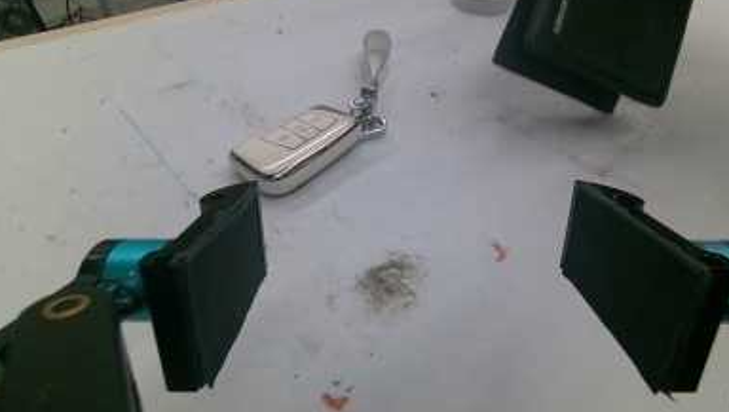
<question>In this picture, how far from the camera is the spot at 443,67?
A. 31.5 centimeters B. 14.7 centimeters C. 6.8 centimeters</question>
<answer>A</answer>
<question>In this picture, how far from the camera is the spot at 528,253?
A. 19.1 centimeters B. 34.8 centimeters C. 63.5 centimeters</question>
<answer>A</answer>
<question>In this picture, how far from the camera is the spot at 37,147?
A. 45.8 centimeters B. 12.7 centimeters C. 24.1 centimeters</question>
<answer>C</answer>
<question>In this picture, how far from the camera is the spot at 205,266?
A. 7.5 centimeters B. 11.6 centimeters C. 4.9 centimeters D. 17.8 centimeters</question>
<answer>A</answer>
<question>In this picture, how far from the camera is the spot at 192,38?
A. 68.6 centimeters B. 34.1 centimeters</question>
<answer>B</answer>
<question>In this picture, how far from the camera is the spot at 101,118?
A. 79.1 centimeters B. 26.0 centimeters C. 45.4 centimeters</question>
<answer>B</answer>
